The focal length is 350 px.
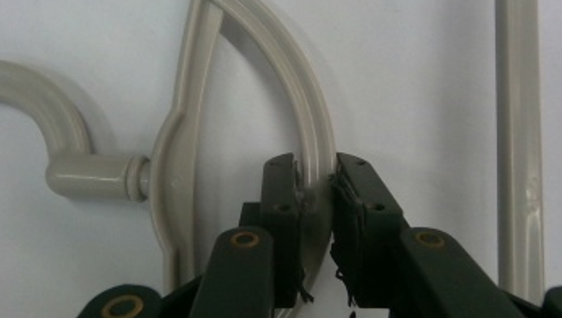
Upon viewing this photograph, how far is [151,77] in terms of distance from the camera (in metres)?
0.11

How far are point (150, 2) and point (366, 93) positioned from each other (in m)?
0.07

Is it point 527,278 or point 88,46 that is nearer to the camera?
point 527,278

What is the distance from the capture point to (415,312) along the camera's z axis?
6.1 centimetres

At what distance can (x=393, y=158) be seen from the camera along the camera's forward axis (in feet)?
0.38

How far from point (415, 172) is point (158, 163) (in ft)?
0.26

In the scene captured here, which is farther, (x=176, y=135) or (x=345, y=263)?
(x=176, y=135)

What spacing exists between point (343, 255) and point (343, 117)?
50 millimetres

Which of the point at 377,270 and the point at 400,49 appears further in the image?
the point at 400,49

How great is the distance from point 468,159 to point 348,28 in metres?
0.06

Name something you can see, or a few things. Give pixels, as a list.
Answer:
- hanger (185,132)

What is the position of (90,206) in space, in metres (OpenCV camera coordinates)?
(-0.059, 0.015, 0.108)

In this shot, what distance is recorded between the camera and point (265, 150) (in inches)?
4.44

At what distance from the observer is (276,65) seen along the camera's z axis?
101mm

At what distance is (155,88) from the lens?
0.365ft

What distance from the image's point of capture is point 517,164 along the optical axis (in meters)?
0.10

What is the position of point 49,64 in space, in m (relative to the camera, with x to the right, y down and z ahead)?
(-0.072, -0.029, 0.109)

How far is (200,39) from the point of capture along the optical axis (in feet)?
0.35
